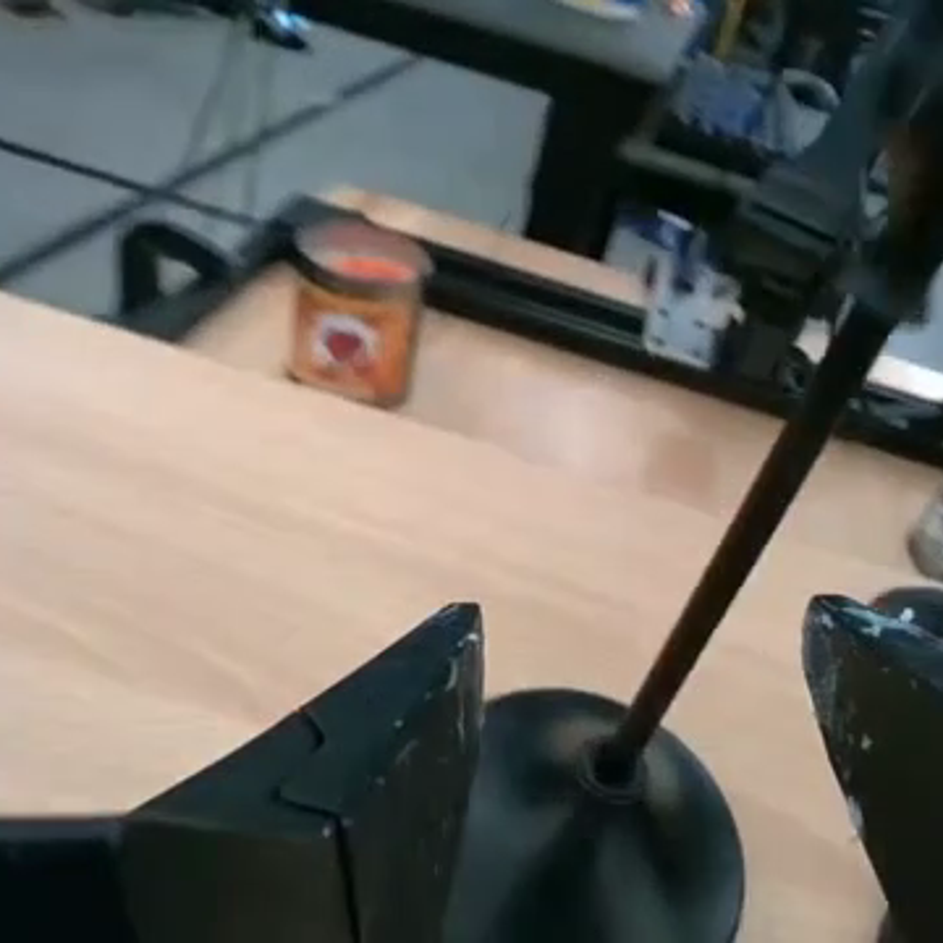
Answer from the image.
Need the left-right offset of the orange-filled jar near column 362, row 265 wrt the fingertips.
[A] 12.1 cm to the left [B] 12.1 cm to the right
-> A
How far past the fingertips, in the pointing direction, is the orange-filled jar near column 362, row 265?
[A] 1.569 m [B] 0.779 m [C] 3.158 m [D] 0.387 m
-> D
